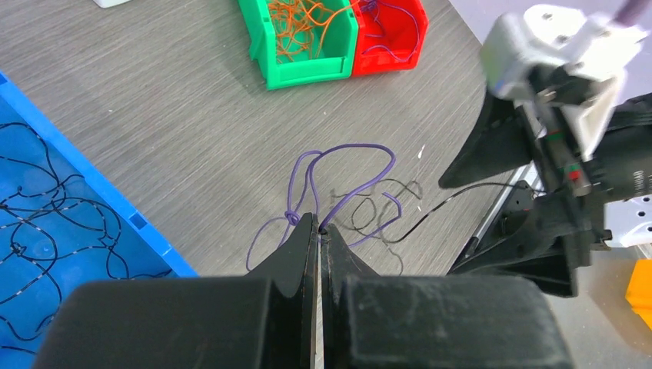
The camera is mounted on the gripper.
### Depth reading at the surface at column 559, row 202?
Approx. 0.167 m.

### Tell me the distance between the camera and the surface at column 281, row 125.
Approx. 0.426 m.

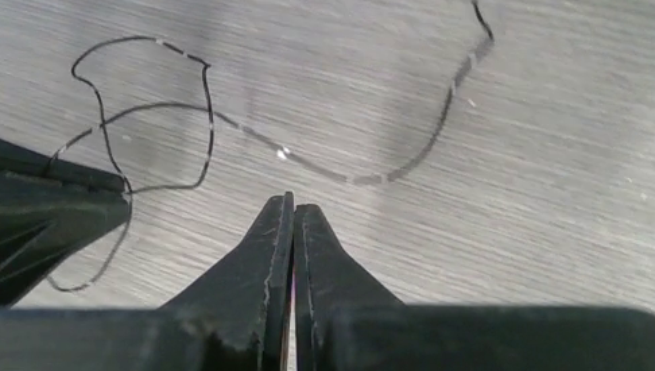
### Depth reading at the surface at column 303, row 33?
Approx. 0.242 m.

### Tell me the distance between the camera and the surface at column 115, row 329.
Approx. 0.034 m.

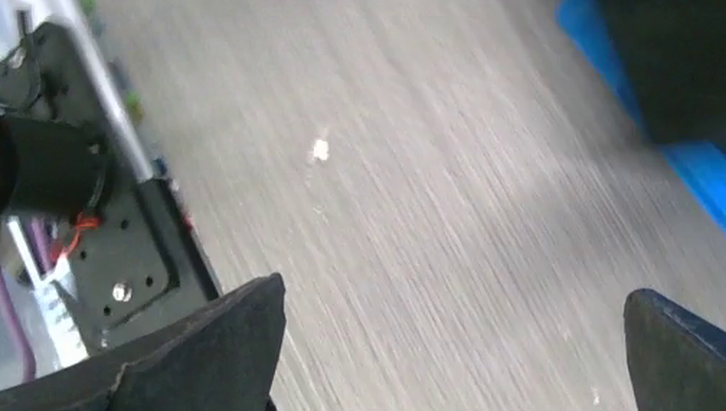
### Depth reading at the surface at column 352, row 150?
Approx. 0.348 m.

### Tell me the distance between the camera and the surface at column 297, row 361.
Approx. 0.365 m.

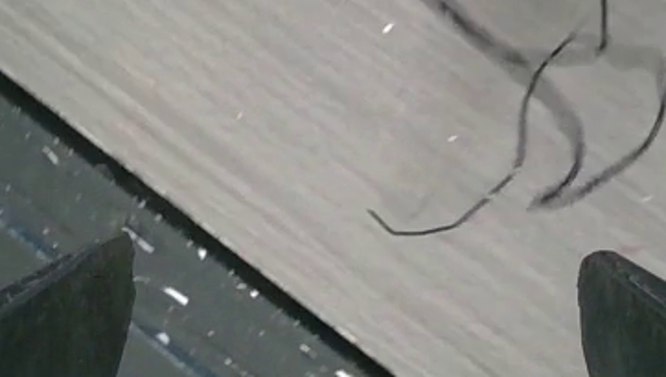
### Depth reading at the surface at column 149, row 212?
Approx. 0.379 m.

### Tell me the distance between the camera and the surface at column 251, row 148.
Approx. 0.346 m.

